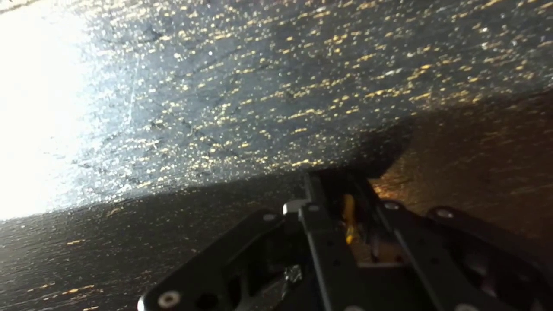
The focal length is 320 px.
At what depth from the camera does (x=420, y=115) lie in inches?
6.32

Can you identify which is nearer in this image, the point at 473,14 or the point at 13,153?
the point at 473,14

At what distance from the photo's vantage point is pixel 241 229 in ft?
0.368

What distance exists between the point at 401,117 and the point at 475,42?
0.047 meters

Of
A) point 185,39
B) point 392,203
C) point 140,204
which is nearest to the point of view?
point 392,203

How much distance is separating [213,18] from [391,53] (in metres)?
0.085

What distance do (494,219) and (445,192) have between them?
3.5cm

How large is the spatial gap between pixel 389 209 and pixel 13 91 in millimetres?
188

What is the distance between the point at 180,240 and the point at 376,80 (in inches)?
5.50

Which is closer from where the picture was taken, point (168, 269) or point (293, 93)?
point (293, 93)

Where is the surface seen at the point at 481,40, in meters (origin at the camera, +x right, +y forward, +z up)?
(0.095, 0.149, 0.055)

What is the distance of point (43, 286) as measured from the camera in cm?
19.8

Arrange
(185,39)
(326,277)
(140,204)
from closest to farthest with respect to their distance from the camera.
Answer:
(326,277), (185,39), (140,204)

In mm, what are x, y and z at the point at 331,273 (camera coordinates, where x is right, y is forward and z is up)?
(14, 83, -30)

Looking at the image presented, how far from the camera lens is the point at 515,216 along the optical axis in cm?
17.9

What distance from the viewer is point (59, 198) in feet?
0.583

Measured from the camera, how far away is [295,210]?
0.144 m

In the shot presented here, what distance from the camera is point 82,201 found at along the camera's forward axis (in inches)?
7.02

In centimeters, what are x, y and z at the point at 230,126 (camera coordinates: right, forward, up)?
(-2.5, 16.3, 1.6)

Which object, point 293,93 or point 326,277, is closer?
point 326,277

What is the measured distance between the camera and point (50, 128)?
0.541 ft

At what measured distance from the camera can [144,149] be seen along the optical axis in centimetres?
16.8

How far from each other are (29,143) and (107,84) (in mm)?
56
